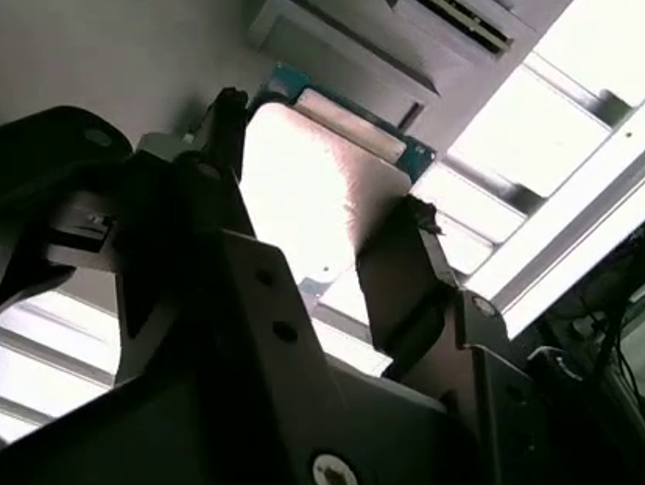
Estimate the distance that separates the spot at (528,434) and the spot at (398,94). Give it in centimetres. Round it. Format: JSON
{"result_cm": 11}
From where the camera stands, is the spot at (398,94) or the cpu near (312,183) closer? Format: JSON
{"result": "cpu near (312,183)"}
Estimate the camera's range to the spot at (106,10). Give it in centimetres. Round it. Format: JSON
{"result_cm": 17}
Which is more close to camera, the spot at (156,100) or the spot at (457,329)? Format: JSON
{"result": "spot at (457,329)"}
What's the depth of the spot at (313,33) in this frame, in centimetres? Round it. Format: JSON
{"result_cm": 16}
The cpu near (312,183) and the spot at (229,145): distance, in centimetres? Round it. Format: JSON
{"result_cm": 3}
Depth of the spot at (229,145) from the viewer, in centimetres? Round it. Format: JSON
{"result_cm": 12}
How far back from the lens is the spot at (528,434), in centimetres? Round it. Format: JSON
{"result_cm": 9}
